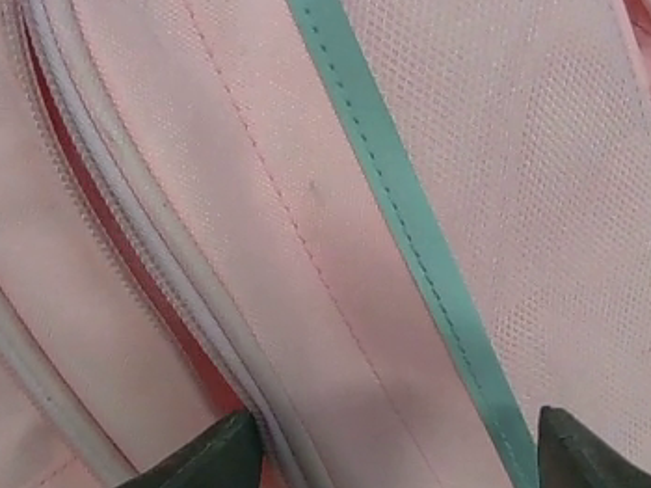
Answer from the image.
Input: Estimate how much forward motion is left before the fingertips draw level with the bag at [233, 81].
(1) 13.3 cm
(2) 4.1 cm
(3) 6.0 cm
(4) 8.9 cm
Output: (2)
Input: Sideways, where's the bag compared to the fingertips?
(1) left by 3.1 cm
(2) right by 3.1 cm
Output: (1)
